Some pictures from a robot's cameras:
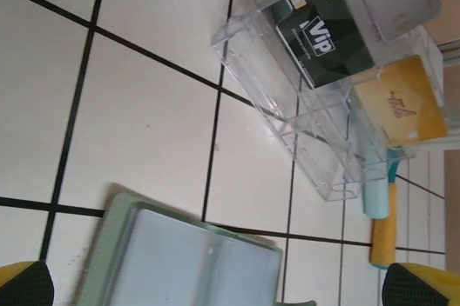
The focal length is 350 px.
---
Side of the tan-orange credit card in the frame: right.
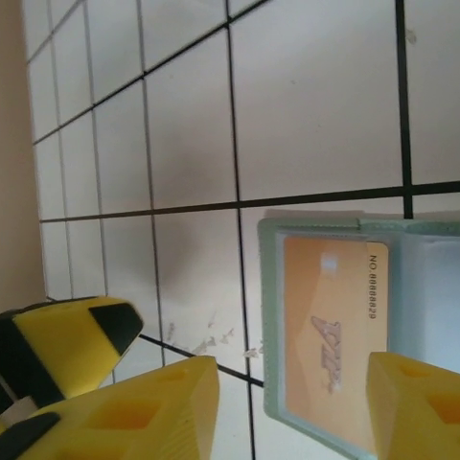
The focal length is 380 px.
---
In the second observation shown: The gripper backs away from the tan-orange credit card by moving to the left.
